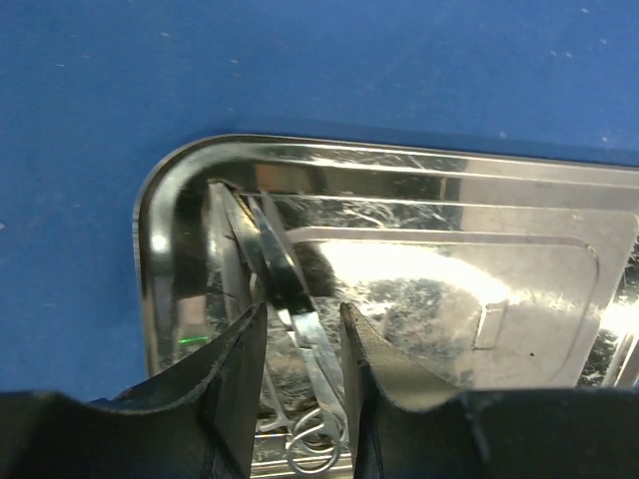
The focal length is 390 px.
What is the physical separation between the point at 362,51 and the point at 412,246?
0.08m

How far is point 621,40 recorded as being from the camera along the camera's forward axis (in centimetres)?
14.6

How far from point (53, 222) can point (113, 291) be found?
0.03 meters

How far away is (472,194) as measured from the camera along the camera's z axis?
0.515ft

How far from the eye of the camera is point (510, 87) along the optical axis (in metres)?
0.14

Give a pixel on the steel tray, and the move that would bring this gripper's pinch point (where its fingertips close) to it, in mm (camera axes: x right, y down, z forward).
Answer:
(449, 249), offset (61, -21, 18)

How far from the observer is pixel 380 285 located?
16.6cm

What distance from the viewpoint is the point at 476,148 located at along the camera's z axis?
0.494ft

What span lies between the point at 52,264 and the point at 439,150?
0.15 m

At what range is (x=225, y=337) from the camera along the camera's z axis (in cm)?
10.6

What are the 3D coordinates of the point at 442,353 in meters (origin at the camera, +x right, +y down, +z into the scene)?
(0.056, 0.054, 0.187)

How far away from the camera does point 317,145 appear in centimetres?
13.5

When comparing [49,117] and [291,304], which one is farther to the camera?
[291,304]

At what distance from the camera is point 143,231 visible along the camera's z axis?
0.444 feet

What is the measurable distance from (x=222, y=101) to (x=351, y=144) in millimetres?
46

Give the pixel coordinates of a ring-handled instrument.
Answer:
(318,350)

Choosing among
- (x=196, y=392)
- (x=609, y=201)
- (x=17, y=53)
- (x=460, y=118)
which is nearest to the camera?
(x=196, y=392)

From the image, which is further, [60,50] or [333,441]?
[333,441]

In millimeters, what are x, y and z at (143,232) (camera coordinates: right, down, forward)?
(-64, -4, 135)
